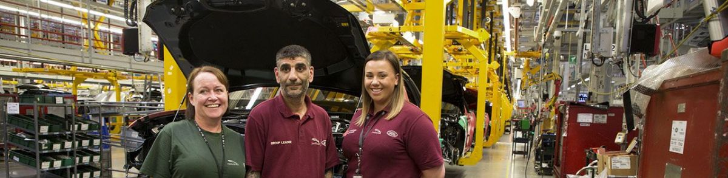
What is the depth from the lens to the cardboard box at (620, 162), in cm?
339.5
